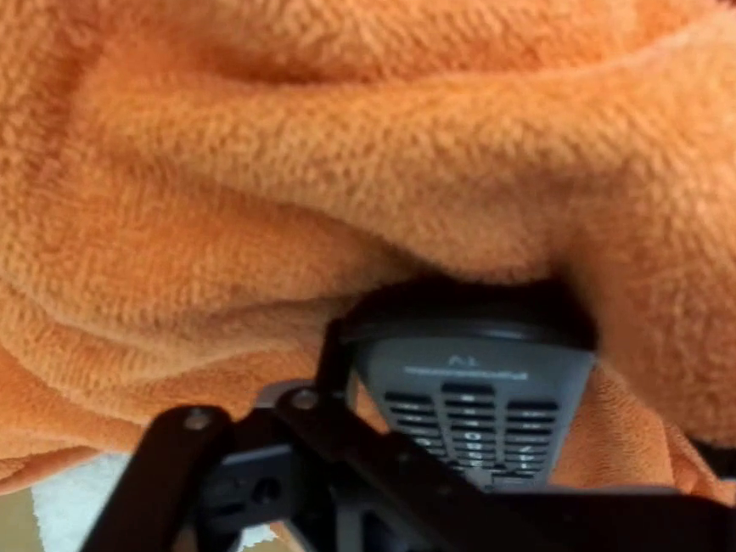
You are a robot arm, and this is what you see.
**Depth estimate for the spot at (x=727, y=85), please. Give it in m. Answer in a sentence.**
From where the picture was taken, the spot at (x=727, y=85) is about 0.087 m away.

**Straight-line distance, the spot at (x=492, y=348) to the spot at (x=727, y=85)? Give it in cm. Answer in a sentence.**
A straight line from the spot at (x=492, y=348) to the spot at (x=727, y=85) would be 5.8 cm long.

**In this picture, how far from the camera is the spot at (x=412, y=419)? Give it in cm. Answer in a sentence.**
The distance from the camera to the spot at (x=412, y=419) is 14.7 cm.

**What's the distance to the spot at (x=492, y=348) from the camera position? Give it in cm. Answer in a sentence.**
Measured from the camera, the spot at (x=492, y=348) is 11.8 cm away.

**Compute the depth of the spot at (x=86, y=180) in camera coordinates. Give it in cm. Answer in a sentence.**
The distance from the camera to the spot at (x=86, y=180) is 11.3 cm.

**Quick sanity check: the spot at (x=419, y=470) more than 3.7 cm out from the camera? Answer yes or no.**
Yes.

